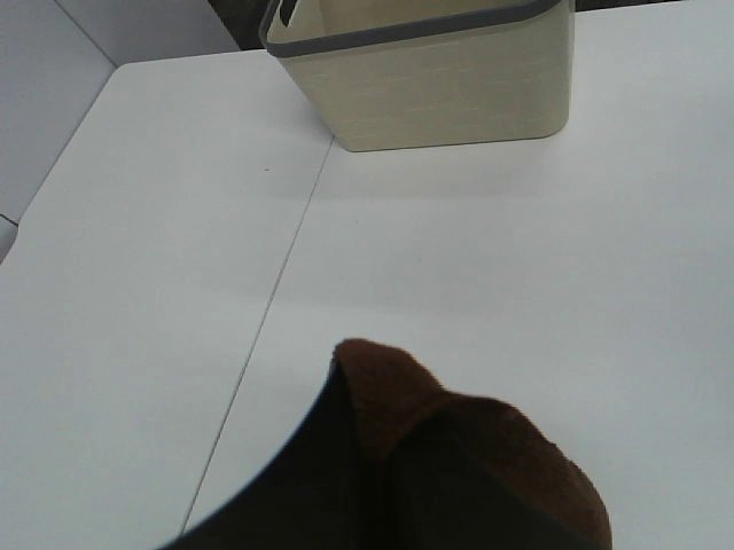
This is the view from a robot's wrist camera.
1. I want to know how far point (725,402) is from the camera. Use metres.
0.495 m
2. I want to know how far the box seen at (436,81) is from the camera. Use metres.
0.656 m
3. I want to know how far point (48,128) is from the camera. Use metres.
1.073 m
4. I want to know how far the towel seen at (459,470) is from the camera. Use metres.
0.076 m
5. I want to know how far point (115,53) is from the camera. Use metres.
1.196 m
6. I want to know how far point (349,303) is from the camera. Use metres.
0.692 m
